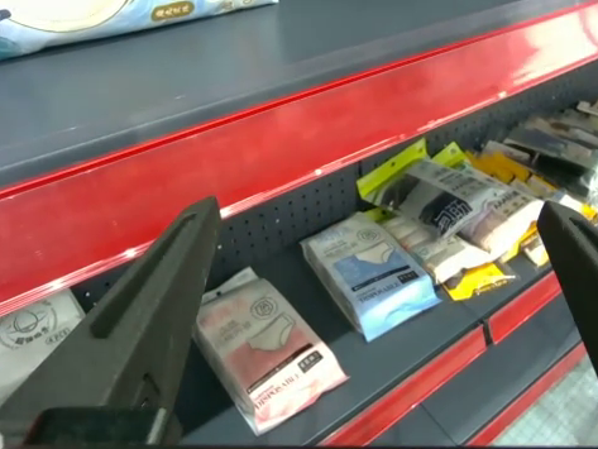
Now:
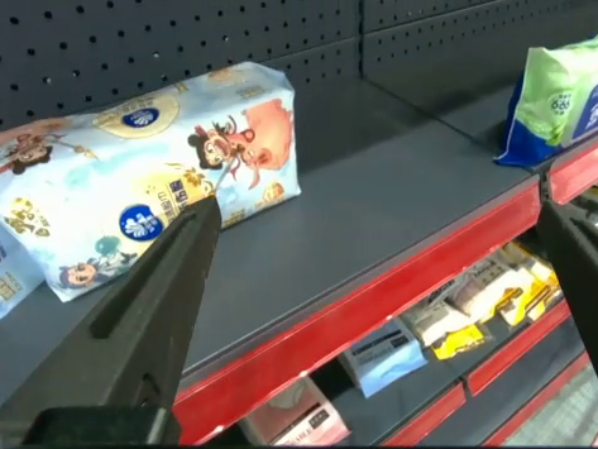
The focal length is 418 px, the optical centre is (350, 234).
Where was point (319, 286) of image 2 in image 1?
[301, 65]
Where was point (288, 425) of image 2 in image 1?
[273, 368]
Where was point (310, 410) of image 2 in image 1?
[299, 351]
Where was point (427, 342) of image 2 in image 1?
[441, 278]
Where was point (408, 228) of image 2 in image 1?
[434, 20]
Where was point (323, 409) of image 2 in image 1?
[315, 350]
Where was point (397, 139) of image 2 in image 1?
out of view
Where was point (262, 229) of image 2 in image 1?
[223, 25]
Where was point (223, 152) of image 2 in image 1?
out of view
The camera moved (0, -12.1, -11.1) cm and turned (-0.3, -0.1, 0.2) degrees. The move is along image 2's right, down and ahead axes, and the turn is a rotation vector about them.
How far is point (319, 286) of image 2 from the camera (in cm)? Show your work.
Same point in image 1: (301, 65)
Lens distortion: small
Corrected for the turn = (301, 65) rotated by (0.3, 0.1, -0.2) degrees = (301, 63)
Disparity in y = 63 - 286 = -223 px
Pixels from centre = 63 - 234 = -171 px
Depth = (focal length * move down - pixels from centre * move ahead) / disparity = (418 * (-12.1) - (-171) * (-11.1)) / (-223) = (-5057.8 - 1898.1) / (-223) = -6955.9 / (-223) = 31.2 cm
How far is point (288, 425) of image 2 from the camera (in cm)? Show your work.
Same point in image 1: (273, 368)
Lens distortion: small
Corrected for the turn = (273, 368) rotated by (0.3, 0.1, -0.2) degrees = (274, 366)
Disparity in y = 366 - 425 = -59 px
Pixels from centre = 366 - 234 = 132 px
Depth = (focal length * move down - pixels from centre * move ahead) / disparity = (418 * (-12.1) - 132 * (-11.1)) / (-59) = (-5057.8 - (-1465.2)) / (-59) = -3592.6 / (-59) = 60.9 cm
